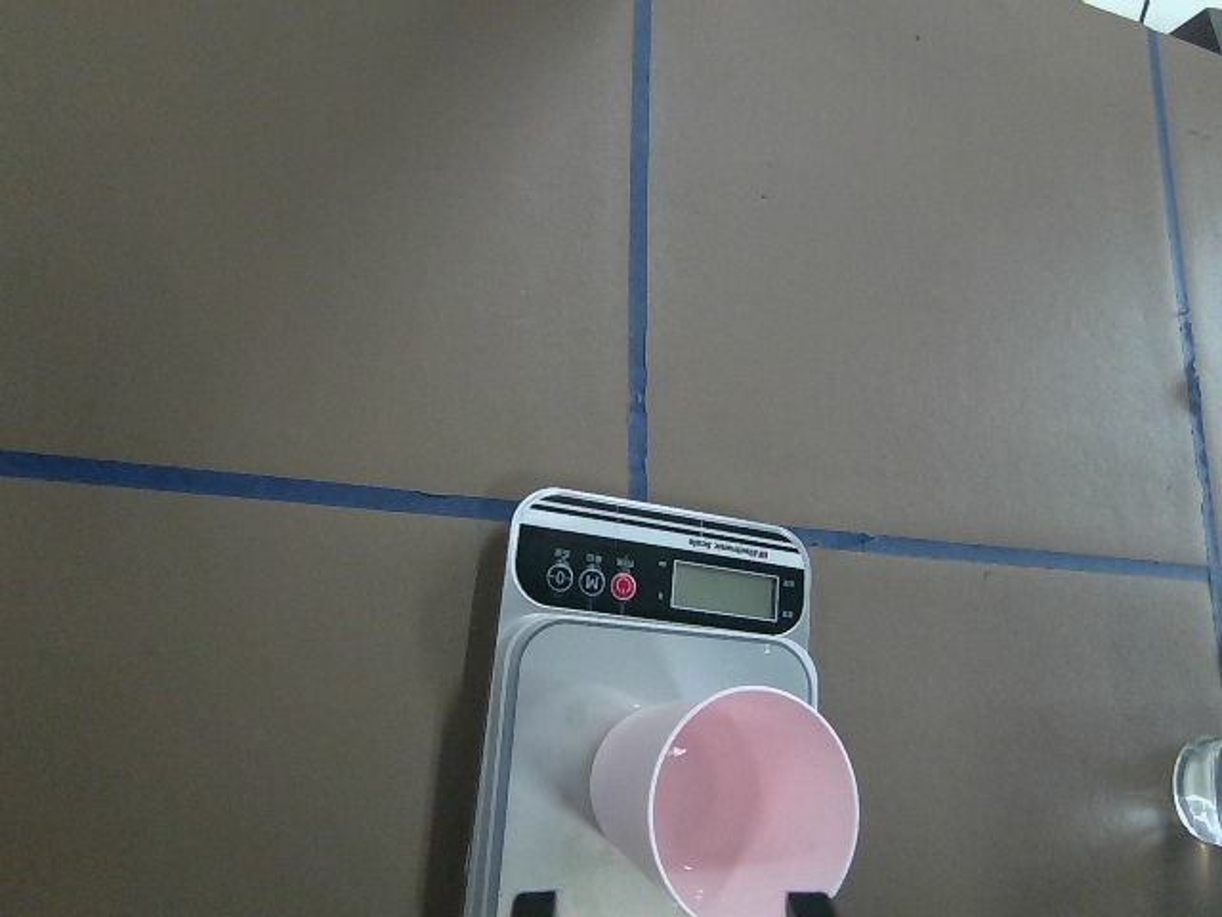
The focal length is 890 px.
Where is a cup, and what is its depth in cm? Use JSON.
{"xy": [722, 791], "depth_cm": 35.2}
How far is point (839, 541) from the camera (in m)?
0.458
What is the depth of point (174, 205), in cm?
37.2
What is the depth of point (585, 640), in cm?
36.5
